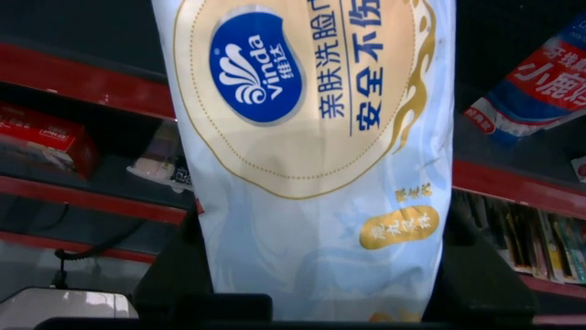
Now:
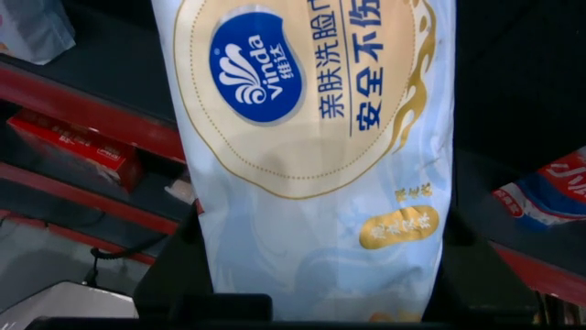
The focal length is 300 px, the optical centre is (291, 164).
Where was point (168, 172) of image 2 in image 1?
[128, 153]
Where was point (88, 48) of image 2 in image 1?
out of view
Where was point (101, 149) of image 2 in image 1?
[44, 130]
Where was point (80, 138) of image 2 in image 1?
[16, 121]
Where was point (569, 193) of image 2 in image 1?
[537, 95]
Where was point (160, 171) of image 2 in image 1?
[119, 153]
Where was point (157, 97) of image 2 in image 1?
[94, 39]
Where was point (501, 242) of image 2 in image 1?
[477, 159]
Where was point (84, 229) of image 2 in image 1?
[44, 232]
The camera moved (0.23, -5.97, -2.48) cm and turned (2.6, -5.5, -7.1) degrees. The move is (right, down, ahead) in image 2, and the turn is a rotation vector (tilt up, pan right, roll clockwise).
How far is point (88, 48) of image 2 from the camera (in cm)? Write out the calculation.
Match in image 1: out of view, so can't triangulate
Depth by eye ≈ 37.3 cm
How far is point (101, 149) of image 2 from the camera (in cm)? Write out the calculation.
Match in image 1: (44, 130)
Lens distortion: small
Without the rotation = (44, 130) rotated by (-2.6, 5.5, 7.1) degrees = (95, 119)
Shift in y = 119 - 149 = -30 px
Pixels from centre = 119 - 164 = -45 px
Depth = (focal length * move down - pixels from centre * move ahead) / shift = (300 * (-5.97) - (-45) * (-2.48)) / (-30) = (-1791 - 111.6) / (-30) = -1902.6 / (-30) = 63.4 cm
